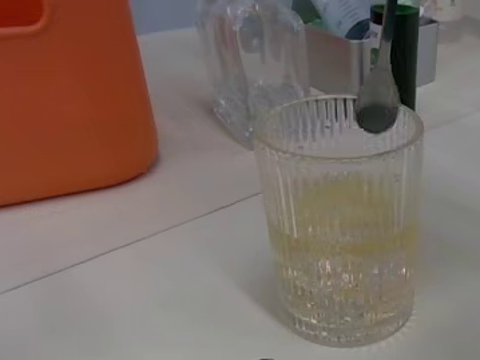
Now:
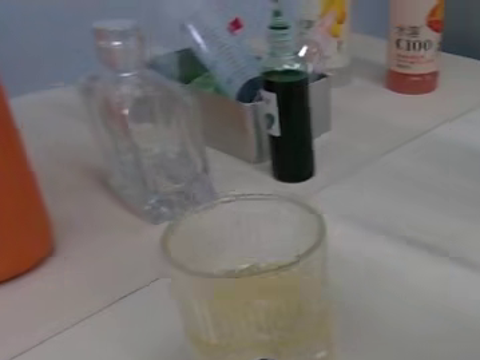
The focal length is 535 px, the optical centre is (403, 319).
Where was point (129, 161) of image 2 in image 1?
[235, 83]
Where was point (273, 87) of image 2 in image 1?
[382, 19]
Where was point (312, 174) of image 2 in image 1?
hidden
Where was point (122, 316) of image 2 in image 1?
[212, 229]
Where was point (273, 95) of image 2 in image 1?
[380, 28]
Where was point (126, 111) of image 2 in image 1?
[237, 28]
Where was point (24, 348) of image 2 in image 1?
[121, 248]
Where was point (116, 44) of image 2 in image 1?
out of view
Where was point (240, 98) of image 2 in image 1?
[347, 36]
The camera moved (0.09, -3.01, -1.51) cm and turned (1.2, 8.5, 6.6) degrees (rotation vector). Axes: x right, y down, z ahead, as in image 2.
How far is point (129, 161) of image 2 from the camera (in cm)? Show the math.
Match in image 1: (235, 83)
Lens distortion: small
Without the rotation = (235, 83) rotated by (-1.2, -8.5, -6.6) degrees = (117, 108)
Parallax in y = 108 − 161 = -53 px
Pixels from centre = 108 − 319 = -211 px
Depth = (focal length × move down − pixels from centre × move ahead) / parallax = (535 × (-3.01) − (-211) × (-1.51)) / (-53) = (-1610.35 − 318.61) / (-53) = -1928.96 / (-53) = 36.4 cm
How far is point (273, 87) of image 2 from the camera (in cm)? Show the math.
Match in image 1: (382, 19)
Lens distortion: small
Without the rotation = (382, 19) rotated by (-1.2, -8.5, -6.6) degrees = (268, 36)
Parallax in y = 36 − 87 = -51 px
Pixels from centre = 36 − 319 = -283 px
Depth = (focal length × move down − pixels from centre × move ahead) / parallax = (535 × (-3.01) − (-283) × (-1.51)) / (-51) = (-1610.35 − 427.33) / (-51) = -2037.68 / (-51) = 40.0 cm
